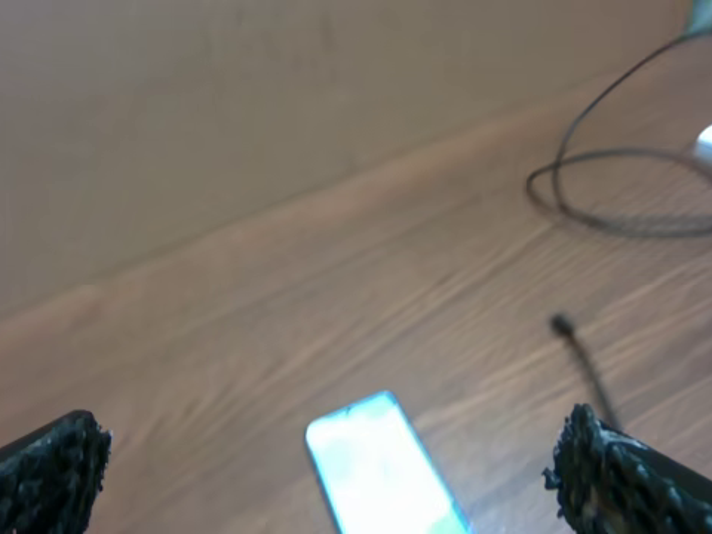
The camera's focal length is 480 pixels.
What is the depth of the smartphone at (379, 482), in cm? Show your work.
Real size ≈ 7.6 cm
Edges: (330, 504), (429, 460)
Apparent size = √((429 - 330)² + (504 - 460)²) = 108 px
Distance from the camera = focal length · real size / apparent size = 480 · 7.6 / 108 = 33.8 cm
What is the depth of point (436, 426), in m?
0.366
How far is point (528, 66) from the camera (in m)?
0.734
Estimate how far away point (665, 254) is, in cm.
46.4
